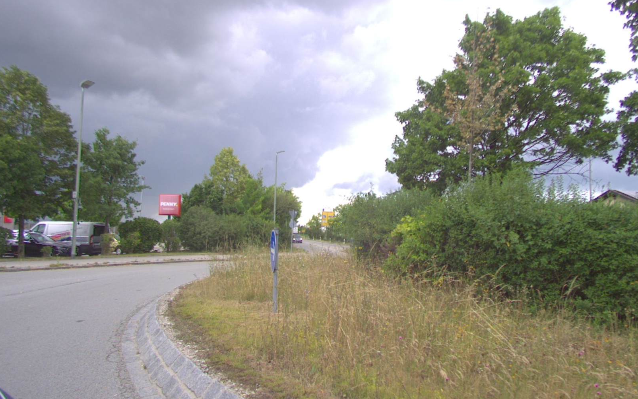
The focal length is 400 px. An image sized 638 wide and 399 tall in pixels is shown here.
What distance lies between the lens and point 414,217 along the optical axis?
27.2ft

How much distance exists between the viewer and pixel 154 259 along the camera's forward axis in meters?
21.3

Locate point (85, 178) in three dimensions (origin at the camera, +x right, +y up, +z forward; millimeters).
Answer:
(-12201, 1072, 20940)

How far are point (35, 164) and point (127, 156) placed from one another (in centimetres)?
671

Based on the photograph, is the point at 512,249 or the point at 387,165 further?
the point at 387,165

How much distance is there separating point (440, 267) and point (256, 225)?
24982 millimetres

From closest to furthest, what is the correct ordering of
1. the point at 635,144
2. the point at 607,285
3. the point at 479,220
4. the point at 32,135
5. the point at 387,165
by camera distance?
the point at 607,285 → the point at 479,220 → the point at 635,144 → the point at 387,165 → the point at 32,135

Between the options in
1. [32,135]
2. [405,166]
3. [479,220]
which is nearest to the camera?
[479,220]

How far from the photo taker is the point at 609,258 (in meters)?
4.39

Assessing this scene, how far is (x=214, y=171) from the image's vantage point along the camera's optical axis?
37.8 metres

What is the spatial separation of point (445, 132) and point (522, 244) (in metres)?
8.20

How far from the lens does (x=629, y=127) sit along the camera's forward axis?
1120cm

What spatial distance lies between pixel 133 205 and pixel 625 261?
965 inches

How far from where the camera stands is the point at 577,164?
1375 cm

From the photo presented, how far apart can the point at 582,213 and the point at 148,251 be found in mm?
24864

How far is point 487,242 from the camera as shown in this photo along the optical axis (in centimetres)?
529

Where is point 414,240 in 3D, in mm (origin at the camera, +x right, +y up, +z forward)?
(1468, -616, 6063)

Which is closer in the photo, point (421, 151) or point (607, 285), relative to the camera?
point (607, 285)

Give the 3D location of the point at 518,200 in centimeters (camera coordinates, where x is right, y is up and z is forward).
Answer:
(264, -2, 523)

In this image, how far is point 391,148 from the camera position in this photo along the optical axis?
15248mm

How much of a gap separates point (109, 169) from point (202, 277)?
1419 centimetres

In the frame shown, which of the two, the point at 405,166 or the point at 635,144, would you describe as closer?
the point at 635,144

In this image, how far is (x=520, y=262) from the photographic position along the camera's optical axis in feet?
16.3
